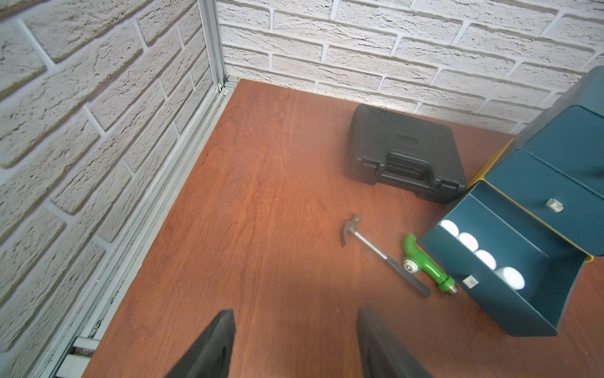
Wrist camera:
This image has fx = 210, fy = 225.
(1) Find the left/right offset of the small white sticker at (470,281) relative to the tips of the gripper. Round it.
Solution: Right: 0.28 meters.
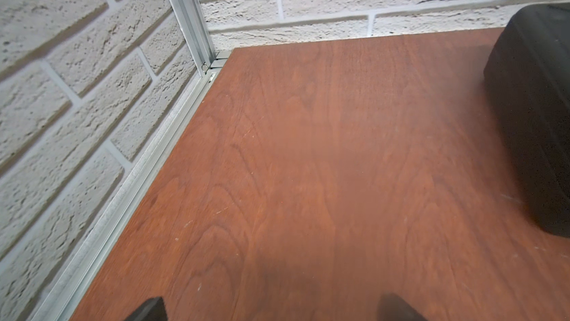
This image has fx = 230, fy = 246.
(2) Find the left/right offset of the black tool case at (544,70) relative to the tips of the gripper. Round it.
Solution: Right: 0.19 meters.
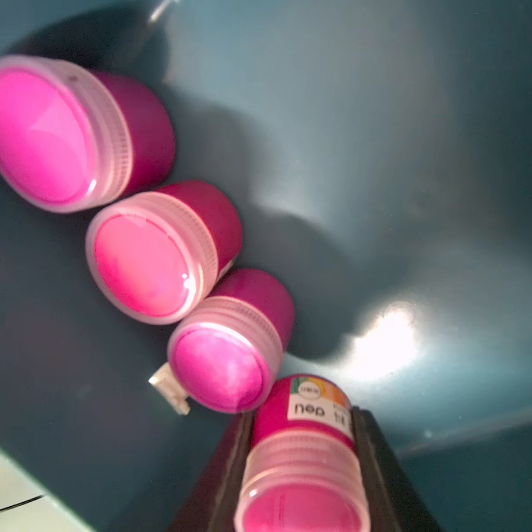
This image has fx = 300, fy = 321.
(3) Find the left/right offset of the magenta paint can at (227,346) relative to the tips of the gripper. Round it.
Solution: Left: 0.03 meters.
